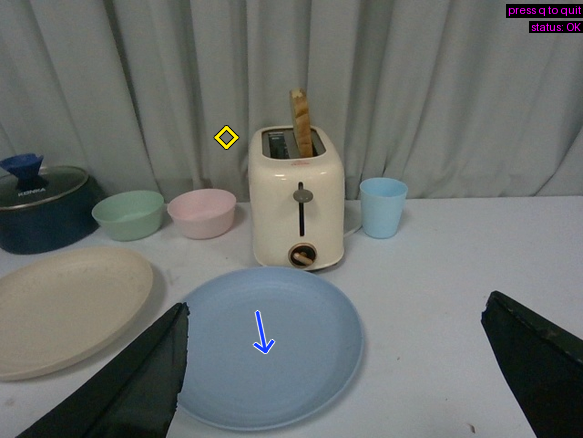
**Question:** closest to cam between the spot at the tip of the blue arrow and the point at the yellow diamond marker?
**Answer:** The spot at the tip of the blue arrow.

